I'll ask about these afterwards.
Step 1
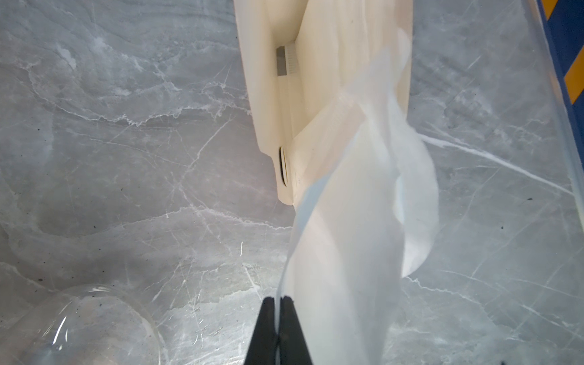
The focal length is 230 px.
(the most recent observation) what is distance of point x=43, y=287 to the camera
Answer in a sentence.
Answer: The depth is 19.4cm.
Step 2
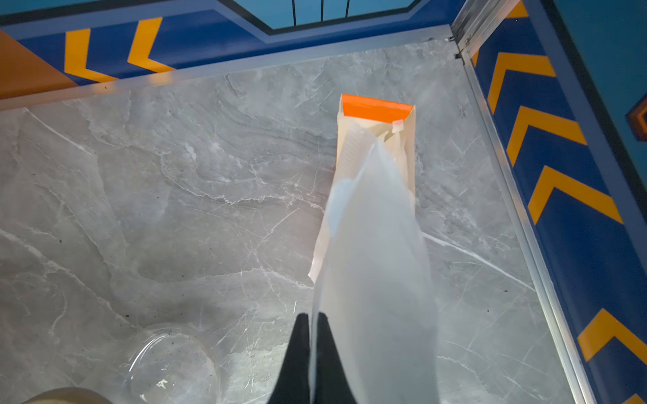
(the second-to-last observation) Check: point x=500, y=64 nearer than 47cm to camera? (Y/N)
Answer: Y
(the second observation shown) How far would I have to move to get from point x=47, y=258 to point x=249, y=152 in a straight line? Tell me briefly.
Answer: Estimated: 25.8cm.
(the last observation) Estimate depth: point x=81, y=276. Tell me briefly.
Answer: Somewhere near 25.9cm.
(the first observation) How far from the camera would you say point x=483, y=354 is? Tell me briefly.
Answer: About 20.0cm.
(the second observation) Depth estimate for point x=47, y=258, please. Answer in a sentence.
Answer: It's about 26.2cm away.
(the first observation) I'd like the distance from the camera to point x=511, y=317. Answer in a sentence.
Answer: Its depth is about 19.9cm.
